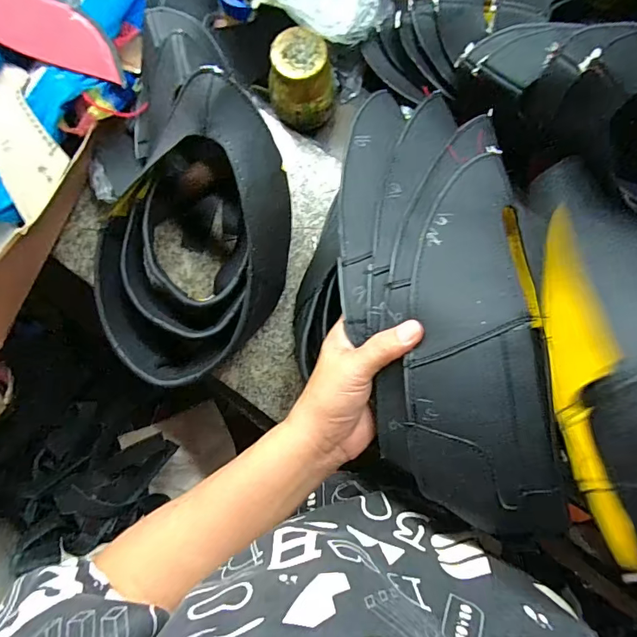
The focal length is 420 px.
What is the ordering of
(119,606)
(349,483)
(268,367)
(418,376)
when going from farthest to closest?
(268,367), (349,483), (418,376), (119,606)

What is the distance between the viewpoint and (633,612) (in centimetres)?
37.0

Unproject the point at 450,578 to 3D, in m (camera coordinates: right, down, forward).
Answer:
(0.089, 0.176, 0.285)

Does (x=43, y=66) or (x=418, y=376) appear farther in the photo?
(x=43, y=66)

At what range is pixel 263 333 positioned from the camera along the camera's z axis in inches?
17.73

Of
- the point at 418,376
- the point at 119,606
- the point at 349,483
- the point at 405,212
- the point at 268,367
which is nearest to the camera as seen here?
the point at 119,606

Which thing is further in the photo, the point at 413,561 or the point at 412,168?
the point at 412,168

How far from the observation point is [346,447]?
30.1 centimetres

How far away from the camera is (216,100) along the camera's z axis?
13.17 inches

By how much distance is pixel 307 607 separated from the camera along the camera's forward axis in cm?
20.8

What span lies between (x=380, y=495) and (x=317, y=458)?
0.07 metres

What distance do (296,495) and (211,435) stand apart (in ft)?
1.46

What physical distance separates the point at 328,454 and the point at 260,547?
0.08 metres

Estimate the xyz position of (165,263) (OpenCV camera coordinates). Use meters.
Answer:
(-0.168, -0.060, 0.462)

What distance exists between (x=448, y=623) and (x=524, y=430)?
0.402 feet

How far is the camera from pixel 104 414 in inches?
25.02

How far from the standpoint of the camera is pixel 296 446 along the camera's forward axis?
29.6 cm

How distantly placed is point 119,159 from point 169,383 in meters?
0.25

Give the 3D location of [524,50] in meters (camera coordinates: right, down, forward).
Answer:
(0.189, -0.246, 0.386)

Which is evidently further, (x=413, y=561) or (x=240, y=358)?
(x=240, y=358)

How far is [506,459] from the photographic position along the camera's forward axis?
25.7cm

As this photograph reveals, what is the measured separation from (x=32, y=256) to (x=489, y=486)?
448 mm

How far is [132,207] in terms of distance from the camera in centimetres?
37.1
